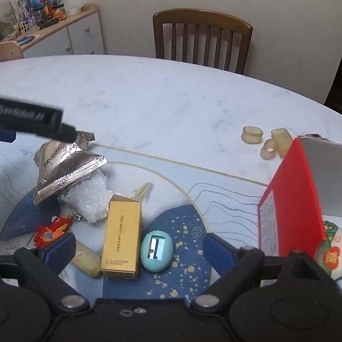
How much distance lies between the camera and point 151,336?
43 mm

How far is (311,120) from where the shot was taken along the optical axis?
381 millimetres

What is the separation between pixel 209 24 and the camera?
2.892 ft

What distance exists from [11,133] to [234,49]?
1.040m

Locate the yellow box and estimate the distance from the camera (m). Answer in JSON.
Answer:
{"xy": [122, 236], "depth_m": 0.193}

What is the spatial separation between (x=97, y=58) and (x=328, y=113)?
56.6 centimetres

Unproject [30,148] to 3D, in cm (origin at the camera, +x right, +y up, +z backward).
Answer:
(-21.5, 3.8, -30.4)

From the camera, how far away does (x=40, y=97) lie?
15.69 inches

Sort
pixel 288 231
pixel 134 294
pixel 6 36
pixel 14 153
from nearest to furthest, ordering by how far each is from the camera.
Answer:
1. pixel 288 231
2. pixel 134 294
3. pixel 14 153
4. pixel 6 36

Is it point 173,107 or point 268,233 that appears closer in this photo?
point 268,233

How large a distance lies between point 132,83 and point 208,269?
1.170 feet

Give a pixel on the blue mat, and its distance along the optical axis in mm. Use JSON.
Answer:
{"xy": [182, 218], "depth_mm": 243}

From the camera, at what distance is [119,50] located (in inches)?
45.24

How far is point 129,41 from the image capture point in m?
1.097

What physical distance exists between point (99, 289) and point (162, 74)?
410 millimetres

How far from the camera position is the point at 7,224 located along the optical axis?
0.220 meters

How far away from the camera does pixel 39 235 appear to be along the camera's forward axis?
208 millimetres

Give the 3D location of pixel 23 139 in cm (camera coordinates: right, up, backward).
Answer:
(-24.1, 5.5, -31.7)
